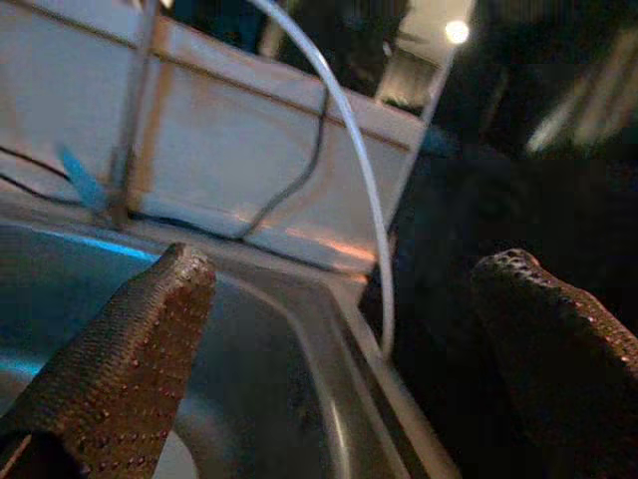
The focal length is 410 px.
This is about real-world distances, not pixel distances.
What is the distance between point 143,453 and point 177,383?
13 millimetres

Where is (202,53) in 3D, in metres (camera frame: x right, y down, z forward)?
(-0.130, -0.207, 0.447)

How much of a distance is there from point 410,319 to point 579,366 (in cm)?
30.2

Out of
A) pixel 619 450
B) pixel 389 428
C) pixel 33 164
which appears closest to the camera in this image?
pixel 619 450

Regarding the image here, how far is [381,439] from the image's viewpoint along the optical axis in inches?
10.75

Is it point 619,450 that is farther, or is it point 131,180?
point 131,180

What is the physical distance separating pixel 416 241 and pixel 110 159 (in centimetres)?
37.0

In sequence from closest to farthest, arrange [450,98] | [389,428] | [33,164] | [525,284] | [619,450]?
[619,450], [525,284], [389,428], [450,98], [33,164]

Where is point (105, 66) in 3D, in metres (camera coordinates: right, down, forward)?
(-0.239, -0.192, 0.445)

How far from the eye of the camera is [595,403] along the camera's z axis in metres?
0.063

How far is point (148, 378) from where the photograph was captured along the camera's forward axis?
0.206 feet

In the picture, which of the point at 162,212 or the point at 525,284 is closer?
the point at 525,284

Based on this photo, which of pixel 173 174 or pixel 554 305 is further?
pixel 173 174

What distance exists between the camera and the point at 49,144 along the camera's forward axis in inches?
18.19

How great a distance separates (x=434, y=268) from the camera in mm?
346

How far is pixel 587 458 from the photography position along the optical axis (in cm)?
6.5

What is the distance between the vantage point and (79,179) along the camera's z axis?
0.404 metres

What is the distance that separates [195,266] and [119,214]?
0.416 m

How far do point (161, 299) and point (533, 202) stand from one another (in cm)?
26.2

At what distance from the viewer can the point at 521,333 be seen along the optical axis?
80mm

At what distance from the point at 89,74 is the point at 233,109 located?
0.162 metres

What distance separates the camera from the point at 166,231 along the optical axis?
490 mm

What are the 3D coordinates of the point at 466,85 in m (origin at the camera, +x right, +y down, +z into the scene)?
(0.135, -0.139, 0.362)
